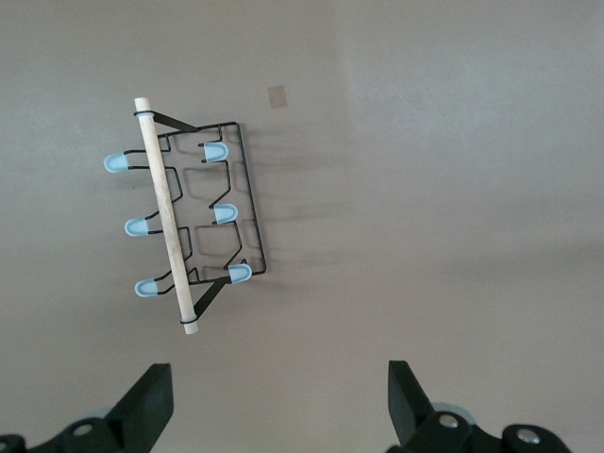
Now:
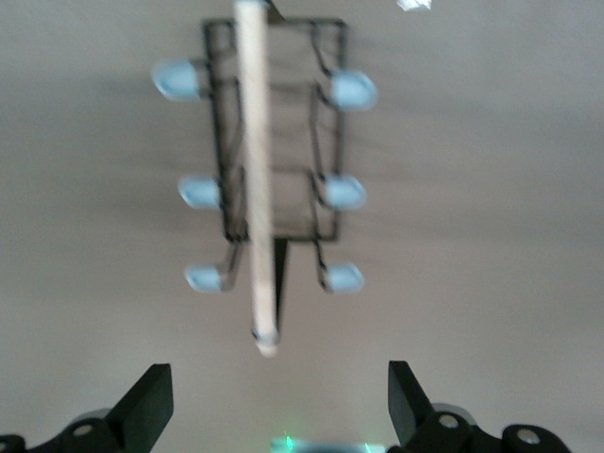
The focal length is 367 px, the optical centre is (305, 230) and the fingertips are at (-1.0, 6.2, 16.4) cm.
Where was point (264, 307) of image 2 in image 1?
[182, 295]
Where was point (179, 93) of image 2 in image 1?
[118, 169]
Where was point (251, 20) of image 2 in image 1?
[144, 122]
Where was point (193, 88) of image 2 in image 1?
[127, 166]
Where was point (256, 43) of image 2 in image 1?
[148, 133]
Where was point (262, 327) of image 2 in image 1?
[184, 313]
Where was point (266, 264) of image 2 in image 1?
[178, 263]
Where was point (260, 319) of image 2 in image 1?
[181, 307]
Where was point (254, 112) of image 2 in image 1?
[154, 169]
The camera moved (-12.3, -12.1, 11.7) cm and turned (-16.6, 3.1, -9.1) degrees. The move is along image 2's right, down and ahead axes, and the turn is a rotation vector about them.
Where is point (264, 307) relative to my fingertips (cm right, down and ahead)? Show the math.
Same point in image 1: (182, 295)
Lens distortion: small
Without the rotation = (182, 295) rotated by (16.6, -3.1, 9.1) degrees = (159, 166)
Parallax in y = 166 − 307 = -141 px
Pixels from centre = 166 − 230 = -64 px
Depth = (focal length × move down − pixels from centre × move ahead) ÷ parallax = (367 × (-12.1) − (-64) × 11.7) ÷ (-141) = (-4440.7 − (-748.8)) ÷ (-141) = -3691.9 ÷ (-141) = 26.2 cm
Right of the camera = (x − centre x) × depth ÷ focal length = (264 − 305) × 26.2 ÷ 367 = -2.9 cm
Down from the camera = (y − centre y) × depth ÷ focal length = (307 − 230) × 26.2 ÷ 367 = 5.5 cm
Offset = (right, down, depth) − fingertips = (-2.9, 5.5, 26.2) − (-1.0, 6.2, 16.4) = (-1.9, -0.7, 9.8) cm
If I closed now, would that point be between the fingertips? no
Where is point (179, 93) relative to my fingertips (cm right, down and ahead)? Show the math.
Same point in image 1: (118, 169)
Lens distortion: small
Without the rotation = (118, 169) rotated by (16.6, -3.1, 9.1) degrees = (92, 11)
Parallax in x = 92 − 179 = -87 px
Pixels from centre = 92 − 305 = -213 px
Depth = (focal length × move right − pixels from centre × move ahead) ÷ parallax = (367 × (-12.3) − (-213) × 11.7) ÷ (-87) = (-4514.1 − (-2492.1)) ÷ (-87) = -2022 ÷ (-87) = 23.2 cm
Right of the camera = (x − centre x) × depth ÷ focal length = (179 − 305) × 23.2 ÷ 367 = -8.0 cm
Down from the camera = (y − centre y) × depth ÷ focal length = (93 − 230) × 23.2 ÷ 367 = -8.7 cm
Offset = (right, down, depth) − fingertips = (-8.0, -8.7, 23.2) − (-1.0, 6.2, 16.4) = (-7.0, -14.9, 6.8) cm
If I closed now, would that point be between the fingertips? no
